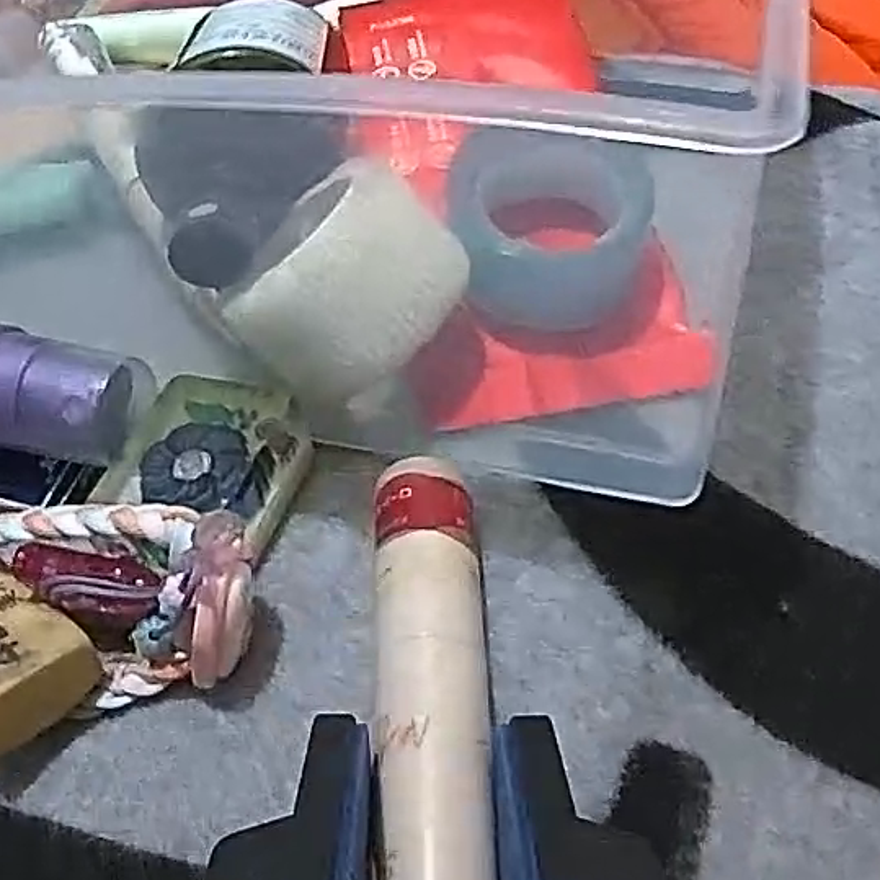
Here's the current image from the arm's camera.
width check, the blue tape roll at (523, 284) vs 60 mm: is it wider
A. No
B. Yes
A

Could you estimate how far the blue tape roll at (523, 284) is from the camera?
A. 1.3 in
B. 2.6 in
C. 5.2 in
C

